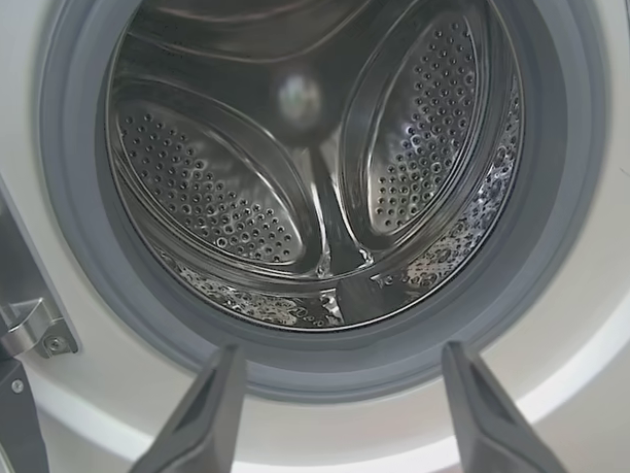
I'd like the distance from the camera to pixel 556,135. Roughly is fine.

29 centimetres.

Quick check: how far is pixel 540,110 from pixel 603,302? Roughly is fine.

14 centimetres.

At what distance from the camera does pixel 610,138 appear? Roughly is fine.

28 centimetres.

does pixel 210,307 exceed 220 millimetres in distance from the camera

Yes.

